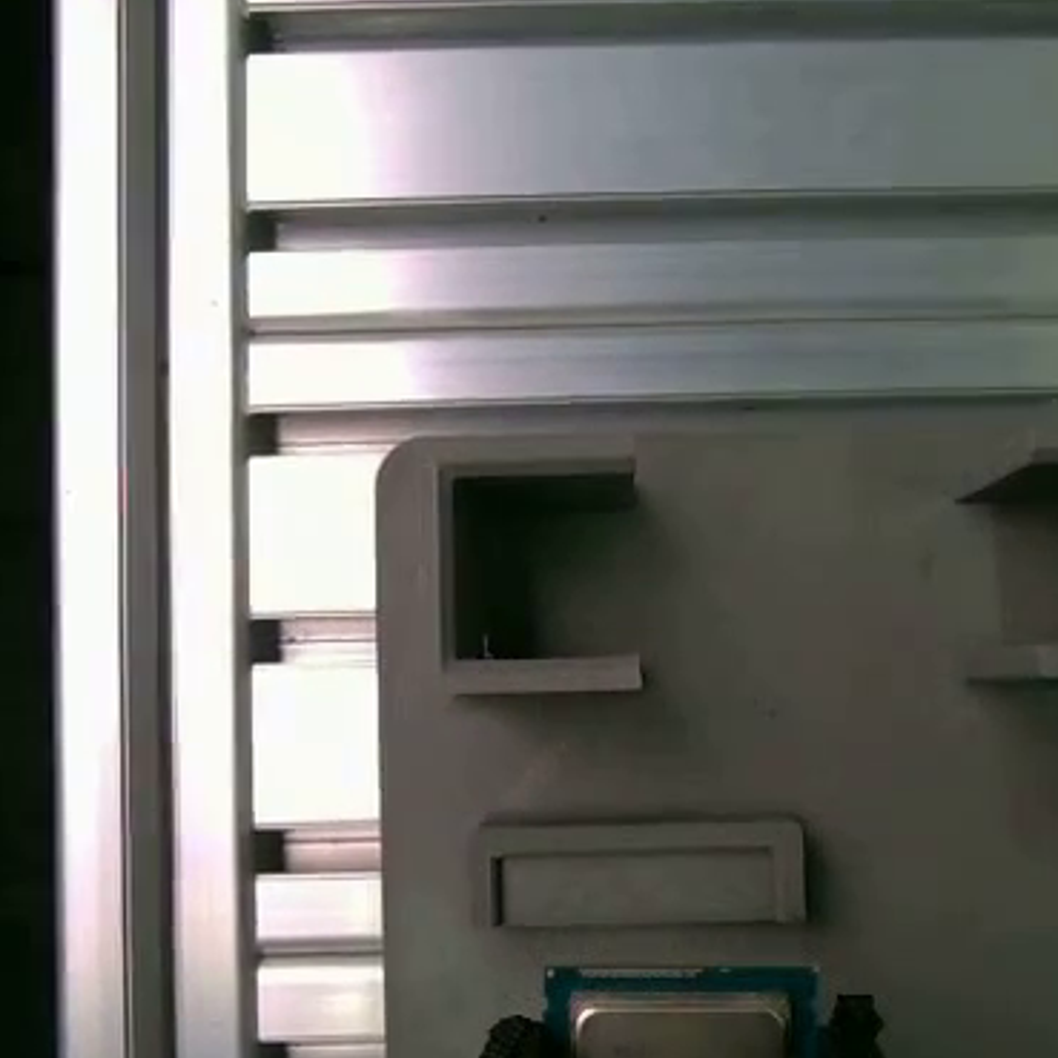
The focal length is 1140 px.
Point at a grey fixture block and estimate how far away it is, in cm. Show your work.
Pixel: (663, 870)
Endpoints: (480, 876), (804, 871)
Apparent span = √((804 - 480)² + (876 - 871)²) = 324 px
Physical span ≈ 5.7 cm
Depth = focal length · physical span / apparent span = 1140 · 5.7 / 324 = 20.1 cm
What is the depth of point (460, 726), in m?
0.212
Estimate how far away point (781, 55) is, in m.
0.224
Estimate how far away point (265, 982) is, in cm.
21.6
